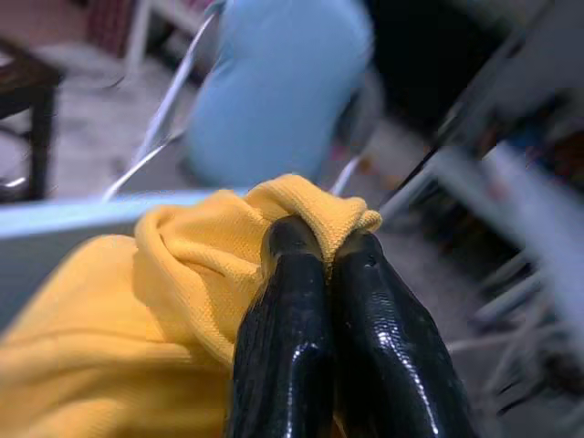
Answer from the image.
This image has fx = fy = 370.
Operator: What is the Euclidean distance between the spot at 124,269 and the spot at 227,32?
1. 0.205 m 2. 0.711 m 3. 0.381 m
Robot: 2
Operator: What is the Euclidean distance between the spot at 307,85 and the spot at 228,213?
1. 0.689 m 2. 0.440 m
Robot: 1
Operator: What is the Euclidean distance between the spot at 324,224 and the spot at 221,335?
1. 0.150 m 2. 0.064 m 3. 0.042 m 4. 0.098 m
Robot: 3
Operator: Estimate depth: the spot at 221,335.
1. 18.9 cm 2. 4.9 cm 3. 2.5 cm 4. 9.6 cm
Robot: 4
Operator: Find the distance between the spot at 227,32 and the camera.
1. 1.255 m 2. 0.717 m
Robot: 2
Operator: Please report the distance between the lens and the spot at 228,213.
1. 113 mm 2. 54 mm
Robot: 1
